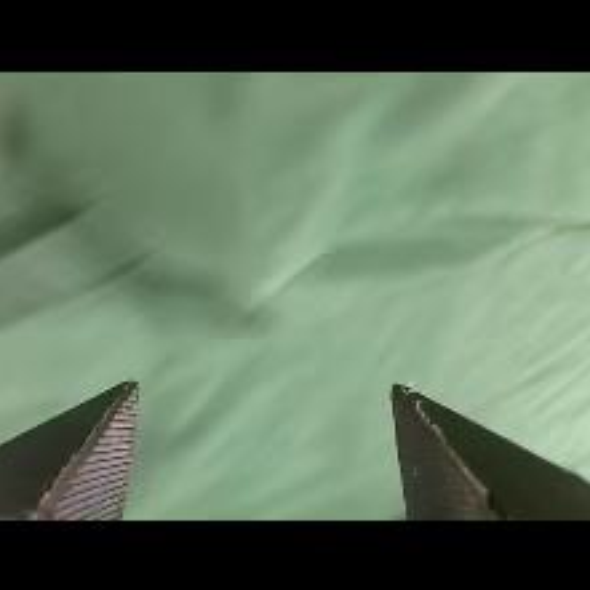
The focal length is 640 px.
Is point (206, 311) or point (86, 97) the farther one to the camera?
point (206, 311)

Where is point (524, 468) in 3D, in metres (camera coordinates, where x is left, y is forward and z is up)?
(-0.028, 0.079, -0.021)

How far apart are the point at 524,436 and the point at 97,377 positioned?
249 mm

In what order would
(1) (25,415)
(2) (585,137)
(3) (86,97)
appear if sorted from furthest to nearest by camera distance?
(2) (585,137) → (1) (25,415) → (3) (86,97)

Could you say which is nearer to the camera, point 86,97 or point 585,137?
point 86,97

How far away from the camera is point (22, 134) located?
0.531 ft

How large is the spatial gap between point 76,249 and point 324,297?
0.308ft

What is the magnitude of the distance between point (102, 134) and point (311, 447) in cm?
16.3

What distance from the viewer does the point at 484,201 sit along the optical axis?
25.4 cm

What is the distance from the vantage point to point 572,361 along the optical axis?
34.4cm

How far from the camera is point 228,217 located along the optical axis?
0.20 metres

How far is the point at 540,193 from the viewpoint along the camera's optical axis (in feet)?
0.88

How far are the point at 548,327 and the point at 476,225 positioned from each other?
9.0cm

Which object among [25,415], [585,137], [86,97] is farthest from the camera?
[585,137]

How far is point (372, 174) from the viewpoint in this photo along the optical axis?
0.22 metres

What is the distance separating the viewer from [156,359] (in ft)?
0.71

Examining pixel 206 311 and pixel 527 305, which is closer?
pixel 206 311

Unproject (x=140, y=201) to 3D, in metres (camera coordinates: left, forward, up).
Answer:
(0.045, 0.186, 0.027)

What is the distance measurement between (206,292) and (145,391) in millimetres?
42

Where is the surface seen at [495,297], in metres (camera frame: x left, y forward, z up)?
(-0.089, 0.287, -0.001)

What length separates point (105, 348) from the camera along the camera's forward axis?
20.4cm

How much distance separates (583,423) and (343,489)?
0.551 feet

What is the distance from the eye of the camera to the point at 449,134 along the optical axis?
0.752 feet
